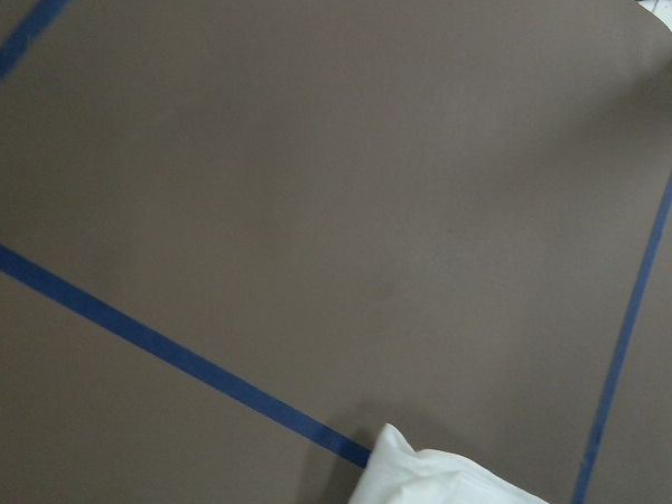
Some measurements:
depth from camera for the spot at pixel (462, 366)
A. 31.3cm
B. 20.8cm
A
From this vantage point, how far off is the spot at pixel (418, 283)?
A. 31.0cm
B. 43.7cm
A
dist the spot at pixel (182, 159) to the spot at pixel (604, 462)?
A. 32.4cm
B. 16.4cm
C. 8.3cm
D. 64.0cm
A
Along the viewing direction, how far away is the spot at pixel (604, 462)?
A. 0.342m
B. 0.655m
A
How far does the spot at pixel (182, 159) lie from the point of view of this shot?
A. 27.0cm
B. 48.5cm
A
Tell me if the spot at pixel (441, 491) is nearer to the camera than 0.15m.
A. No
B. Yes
A
